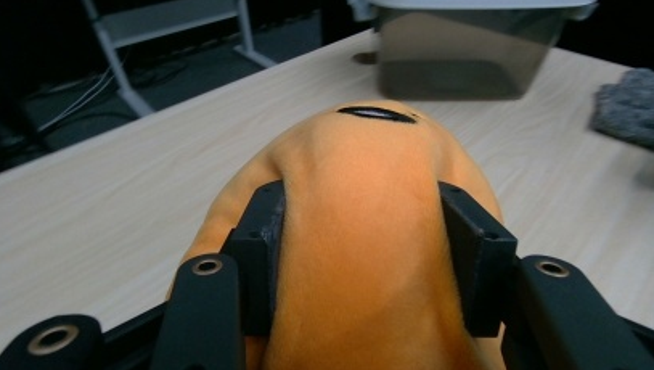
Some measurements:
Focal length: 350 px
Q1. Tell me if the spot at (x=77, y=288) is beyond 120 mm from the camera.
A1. yes

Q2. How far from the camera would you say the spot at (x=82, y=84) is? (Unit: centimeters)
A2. 187.2 cm

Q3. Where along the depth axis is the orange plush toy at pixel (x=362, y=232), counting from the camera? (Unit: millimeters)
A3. 85 mm

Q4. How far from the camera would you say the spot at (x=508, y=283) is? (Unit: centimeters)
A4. 7.5 cm

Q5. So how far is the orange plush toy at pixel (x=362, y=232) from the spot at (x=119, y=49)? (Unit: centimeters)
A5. 225.8 cm

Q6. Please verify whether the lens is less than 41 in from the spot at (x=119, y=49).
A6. no

